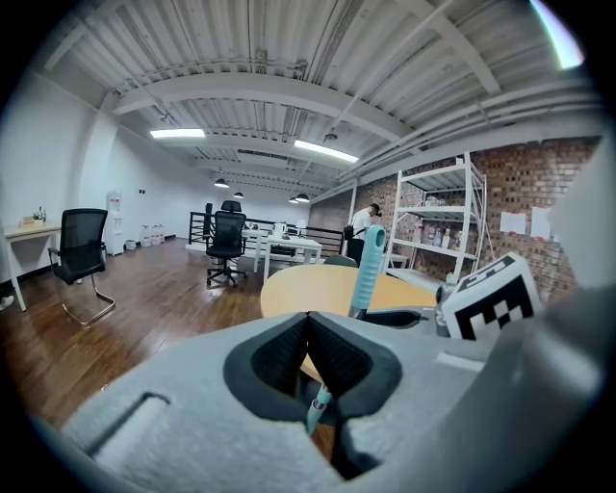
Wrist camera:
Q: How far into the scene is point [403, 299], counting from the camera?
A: 0.62 meters
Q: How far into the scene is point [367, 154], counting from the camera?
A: 2.87 meters
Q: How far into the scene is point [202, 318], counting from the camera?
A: 1.12 meters
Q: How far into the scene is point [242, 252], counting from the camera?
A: 2.04 meters
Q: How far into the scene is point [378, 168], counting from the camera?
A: 2.98 meters
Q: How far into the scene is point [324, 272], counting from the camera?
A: 0.89 meters
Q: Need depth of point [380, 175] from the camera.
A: 2.90 meters
